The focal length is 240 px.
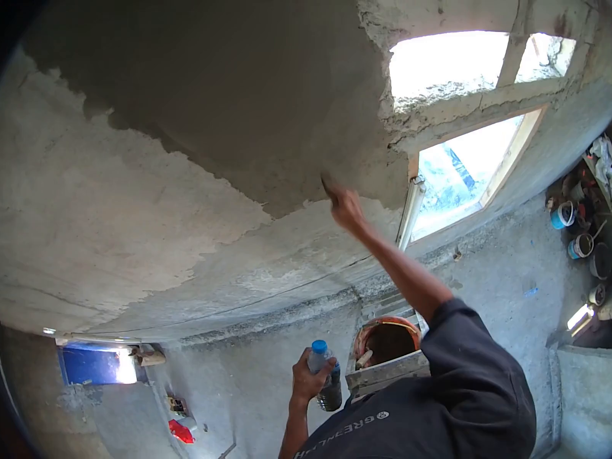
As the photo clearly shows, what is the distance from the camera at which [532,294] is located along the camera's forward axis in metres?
1.678

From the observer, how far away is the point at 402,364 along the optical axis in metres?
0.659

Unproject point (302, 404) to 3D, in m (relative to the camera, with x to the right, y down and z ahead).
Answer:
(-0.017, 0.361, 0.390)

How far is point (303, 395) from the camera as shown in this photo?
398mm

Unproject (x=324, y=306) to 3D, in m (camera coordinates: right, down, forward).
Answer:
(0.199, 0.876, 2.571)

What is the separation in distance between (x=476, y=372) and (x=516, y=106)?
0.832m

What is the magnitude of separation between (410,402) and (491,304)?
250.6cm

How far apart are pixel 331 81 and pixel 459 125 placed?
0.463m

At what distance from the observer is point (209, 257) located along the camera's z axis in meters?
0.853

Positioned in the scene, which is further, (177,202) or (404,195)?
(404,195)

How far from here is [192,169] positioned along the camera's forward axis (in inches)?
17.81

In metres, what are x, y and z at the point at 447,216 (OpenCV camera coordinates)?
(1.106, -0.099, 1.607)

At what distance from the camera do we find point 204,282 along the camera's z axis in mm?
1058

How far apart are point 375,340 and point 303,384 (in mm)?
694

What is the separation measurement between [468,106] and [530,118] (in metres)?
0.526

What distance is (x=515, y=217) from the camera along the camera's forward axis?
6.510 feet

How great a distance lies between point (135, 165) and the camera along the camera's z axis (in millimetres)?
350

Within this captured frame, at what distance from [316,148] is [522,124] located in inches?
39.86

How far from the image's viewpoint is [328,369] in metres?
0.423
